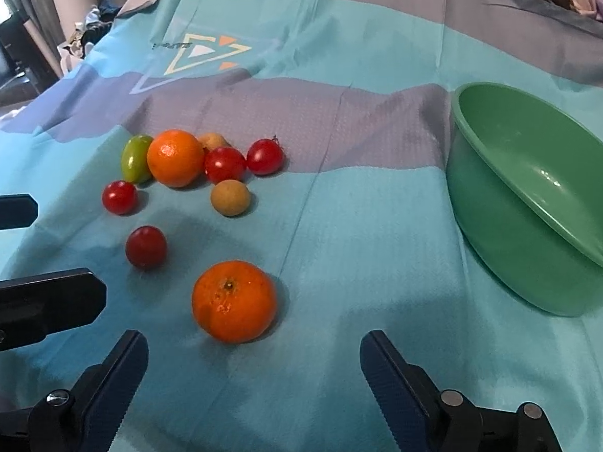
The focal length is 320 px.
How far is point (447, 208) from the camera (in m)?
0.166
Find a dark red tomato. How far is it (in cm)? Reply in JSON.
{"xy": [147, 246], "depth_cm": 18.6}
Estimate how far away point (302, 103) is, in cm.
25.9
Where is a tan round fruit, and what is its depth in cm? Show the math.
Pixel: (230, 197)
Endpoints: (219, 182), (242, 214)
Apparent size = sqrt((242 - 219)**2 + (214 - 182)**2) = 39 px
Real size ~ 2.7 cm
Distance = focal length * real size / apparent size = 320 * 2.7 / 39 = 22.2 cm
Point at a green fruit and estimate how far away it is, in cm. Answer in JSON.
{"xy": [136, 158], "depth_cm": 23.5}
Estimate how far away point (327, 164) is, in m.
0.233
